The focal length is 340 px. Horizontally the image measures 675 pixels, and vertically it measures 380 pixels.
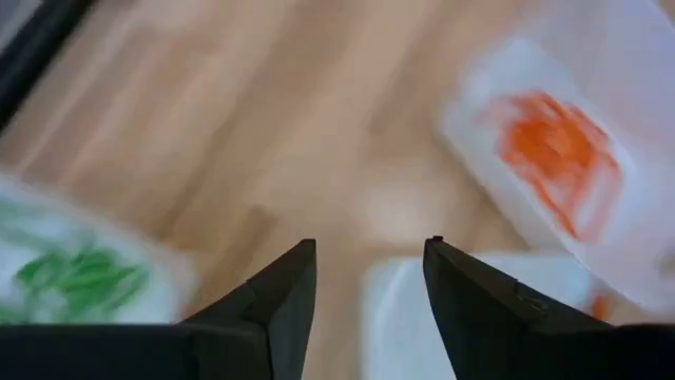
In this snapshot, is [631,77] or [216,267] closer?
[216,267]

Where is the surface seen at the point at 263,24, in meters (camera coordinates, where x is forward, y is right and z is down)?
(0.274, -0.062, -0.136)

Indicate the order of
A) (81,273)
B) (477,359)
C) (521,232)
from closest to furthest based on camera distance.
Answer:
1. (477,359)
2. (81,273)
3. (521,232)

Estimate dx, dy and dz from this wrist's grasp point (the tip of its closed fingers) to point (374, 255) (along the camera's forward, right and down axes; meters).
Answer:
(0.161, 0.017, 0.030)

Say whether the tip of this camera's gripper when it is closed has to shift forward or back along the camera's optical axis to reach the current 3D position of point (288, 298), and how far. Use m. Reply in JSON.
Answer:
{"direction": "back", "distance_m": 0.039}

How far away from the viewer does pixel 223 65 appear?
10.58 inches

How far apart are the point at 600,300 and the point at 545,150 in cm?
13.5

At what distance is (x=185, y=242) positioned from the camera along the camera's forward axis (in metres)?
0.257

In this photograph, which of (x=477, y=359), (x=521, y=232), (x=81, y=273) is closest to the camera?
(x=477, y=359)

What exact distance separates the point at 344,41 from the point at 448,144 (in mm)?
120

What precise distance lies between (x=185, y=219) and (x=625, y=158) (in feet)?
1.223

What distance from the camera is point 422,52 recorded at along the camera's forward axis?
28.5 centimetres

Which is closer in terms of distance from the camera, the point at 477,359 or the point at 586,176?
the point at 477,359

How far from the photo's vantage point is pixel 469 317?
0.076m

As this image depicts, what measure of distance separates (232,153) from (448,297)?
0.218m

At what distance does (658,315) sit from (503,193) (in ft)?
0.564

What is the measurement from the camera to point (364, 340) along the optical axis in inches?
10.43

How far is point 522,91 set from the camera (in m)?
0.287

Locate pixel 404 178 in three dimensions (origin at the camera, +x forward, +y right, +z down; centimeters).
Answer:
(27.7, 5.2, -1.2)

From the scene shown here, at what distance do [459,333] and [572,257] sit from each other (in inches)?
10.39

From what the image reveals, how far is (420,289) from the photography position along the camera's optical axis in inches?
10.71

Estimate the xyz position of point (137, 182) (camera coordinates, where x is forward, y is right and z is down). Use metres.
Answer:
(0.257, -0.153, -0.009)

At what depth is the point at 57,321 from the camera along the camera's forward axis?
0.242 meters

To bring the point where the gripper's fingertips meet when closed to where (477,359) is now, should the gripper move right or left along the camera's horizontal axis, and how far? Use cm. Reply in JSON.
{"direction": "right", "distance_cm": 2.0}

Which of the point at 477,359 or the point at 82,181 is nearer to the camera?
the point at 477,359

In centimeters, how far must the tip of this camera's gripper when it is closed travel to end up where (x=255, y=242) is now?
17.1

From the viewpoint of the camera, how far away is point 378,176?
10.81 inches
